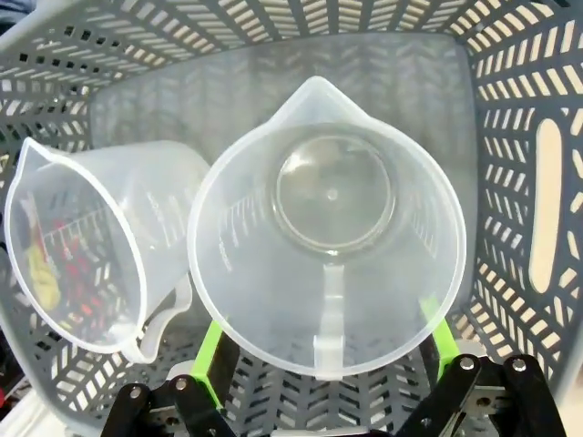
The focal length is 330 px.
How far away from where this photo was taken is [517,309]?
6.00 inches

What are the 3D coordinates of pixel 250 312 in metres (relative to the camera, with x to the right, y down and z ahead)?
(-0.018, 0.037, 0.133)

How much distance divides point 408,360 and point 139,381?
182 millimetres

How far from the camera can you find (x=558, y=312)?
113 mm

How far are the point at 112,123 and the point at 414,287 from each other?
0.23 m

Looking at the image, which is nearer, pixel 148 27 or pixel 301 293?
pixel 148 27

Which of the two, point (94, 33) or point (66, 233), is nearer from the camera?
point (94, 33)

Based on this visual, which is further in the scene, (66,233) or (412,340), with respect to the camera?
(66,233)

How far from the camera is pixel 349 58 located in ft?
0.61

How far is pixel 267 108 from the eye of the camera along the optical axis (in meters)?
0.20

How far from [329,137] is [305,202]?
0.149 ft

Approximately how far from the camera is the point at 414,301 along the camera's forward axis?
0.13 meters

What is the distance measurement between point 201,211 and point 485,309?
0.634ft

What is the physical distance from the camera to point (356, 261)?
0.683 feet

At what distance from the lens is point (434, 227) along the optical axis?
4.89 inches

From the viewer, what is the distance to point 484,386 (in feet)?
0.27

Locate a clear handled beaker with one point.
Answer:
(329, 245)

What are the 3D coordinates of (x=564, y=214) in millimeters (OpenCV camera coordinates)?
(116, -4, 108)
